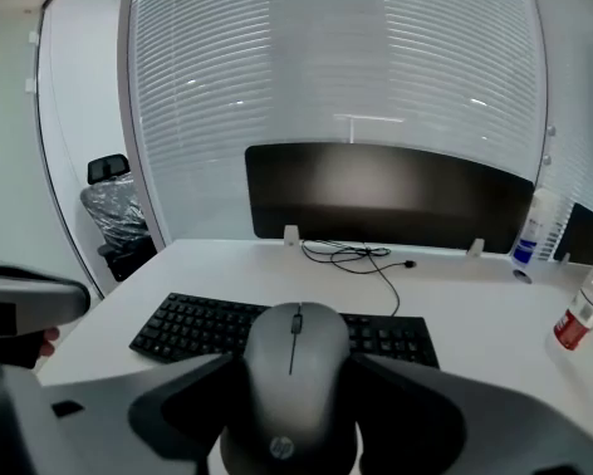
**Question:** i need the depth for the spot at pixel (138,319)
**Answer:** Maybe 0.267 metres.

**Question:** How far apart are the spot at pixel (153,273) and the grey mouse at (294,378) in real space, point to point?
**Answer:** About 0.494 metres.

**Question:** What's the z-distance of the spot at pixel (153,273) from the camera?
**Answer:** Around 0.405 metres.

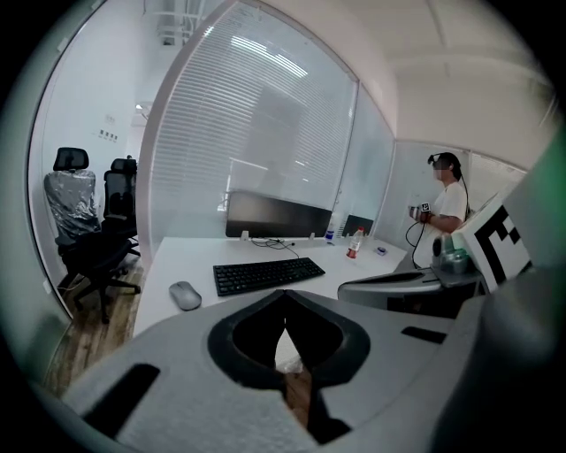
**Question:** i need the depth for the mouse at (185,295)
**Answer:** Maybe 0.265 metres.

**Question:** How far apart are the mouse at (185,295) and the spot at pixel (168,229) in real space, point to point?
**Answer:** About 0.430 metres.

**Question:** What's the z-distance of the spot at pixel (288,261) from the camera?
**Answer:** Around 0.571 metres.

